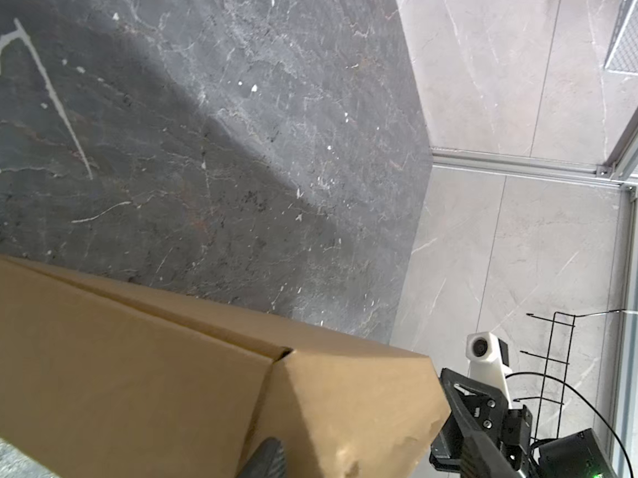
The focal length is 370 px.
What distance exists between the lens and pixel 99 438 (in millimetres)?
123

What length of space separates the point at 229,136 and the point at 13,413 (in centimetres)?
20.9

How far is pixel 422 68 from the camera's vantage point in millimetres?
689

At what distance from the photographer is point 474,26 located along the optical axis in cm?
56.6

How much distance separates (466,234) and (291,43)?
0.668 metres

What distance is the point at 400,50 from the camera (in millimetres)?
587

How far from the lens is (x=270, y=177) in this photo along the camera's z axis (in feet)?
1.160

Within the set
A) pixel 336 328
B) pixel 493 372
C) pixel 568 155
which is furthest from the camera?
pixel 568 155

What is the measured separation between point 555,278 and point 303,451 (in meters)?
0.847

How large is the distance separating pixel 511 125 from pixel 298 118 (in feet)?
1.905

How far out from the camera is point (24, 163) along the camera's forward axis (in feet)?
0.646

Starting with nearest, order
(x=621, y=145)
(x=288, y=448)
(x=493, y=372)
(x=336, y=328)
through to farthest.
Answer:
(x=288, y=448), (x=493, y=372), (x=336, y=328), (x=621, y=145)

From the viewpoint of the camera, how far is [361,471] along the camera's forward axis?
0.113 m

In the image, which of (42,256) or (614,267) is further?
(614,267)

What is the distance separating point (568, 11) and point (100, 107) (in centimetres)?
58.9

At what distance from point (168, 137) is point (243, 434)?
205 millimetres

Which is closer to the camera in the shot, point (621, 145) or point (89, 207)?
point (89, 207)

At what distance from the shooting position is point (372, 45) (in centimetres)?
49.4

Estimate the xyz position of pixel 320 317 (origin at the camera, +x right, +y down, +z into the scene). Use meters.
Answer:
(0.007, 0.096, 0.491)

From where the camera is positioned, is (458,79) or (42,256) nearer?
(42,256)

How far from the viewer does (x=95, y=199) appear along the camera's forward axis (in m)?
0.226

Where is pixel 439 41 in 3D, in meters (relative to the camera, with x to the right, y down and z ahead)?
(0.211, -0.318, 0.621)

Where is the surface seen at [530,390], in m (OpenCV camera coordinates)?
(0.447, 0.297, 0.713)
